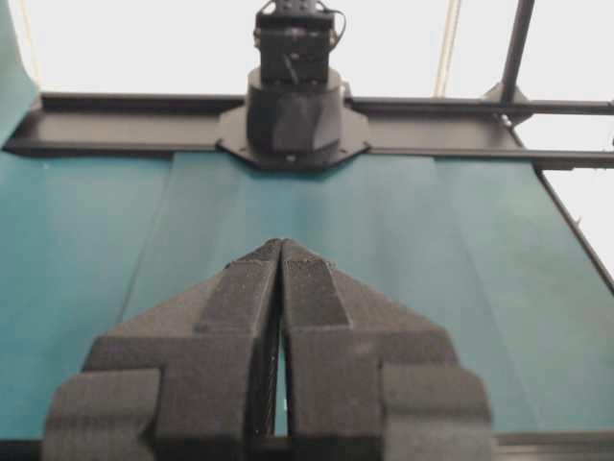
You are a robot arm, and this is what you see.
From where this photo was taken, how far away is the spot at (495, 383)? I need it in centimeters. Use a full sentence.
The camera sees the spot at (495, 383) at a depth of 42.5 centimeters.
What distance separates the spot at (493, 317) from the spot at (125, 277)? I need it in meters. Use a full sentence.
The real-world distance between the spot at (493, 317) and the spot at (125, 277) is approximately 0.309 meters.
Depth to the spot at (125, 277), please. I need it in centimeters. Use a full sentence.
The camera is separated from the spot at (125, 277) by 52.6 centimeters.
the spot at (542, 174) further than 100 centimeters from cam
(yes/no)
No
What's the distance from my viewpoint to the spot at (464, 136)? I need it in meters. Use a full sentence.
Seen from the camera, the spot at (464, 136) lies at a depth of 0.791 meters.
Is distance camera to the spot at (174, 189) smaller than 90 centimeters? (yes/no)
Yes
